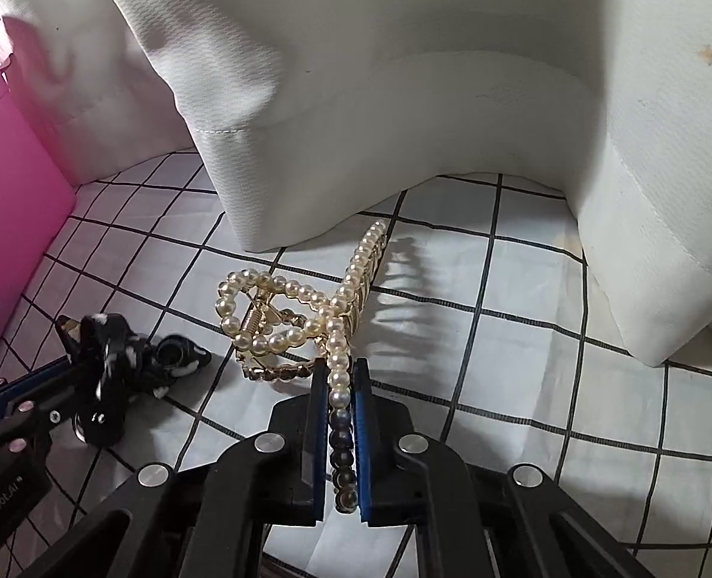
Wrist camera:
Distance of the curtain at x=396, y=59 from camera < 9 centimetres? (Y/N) N.
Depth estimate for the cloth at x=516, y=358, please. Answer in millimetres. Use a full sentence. The cloth at x=516, y=358 appears at a camera distance of 130 millimetres.
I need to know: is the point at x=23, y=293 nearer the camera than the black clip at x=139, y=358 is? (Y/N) N.
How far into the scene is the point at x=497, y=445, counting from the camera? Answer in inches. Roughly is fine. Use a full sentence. The camera sees the point at x=497, y=445 at a depth of 5 inches.
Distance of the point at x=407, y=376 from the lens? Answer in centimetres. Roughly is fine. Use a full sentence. The point at x=407, y=376 is at a depth of 13 centimetres.
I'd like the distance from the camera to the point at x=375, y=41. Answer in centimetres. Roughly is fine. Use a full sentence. The range from the camera to the point at x=375, y=41 is 12 centimetres.
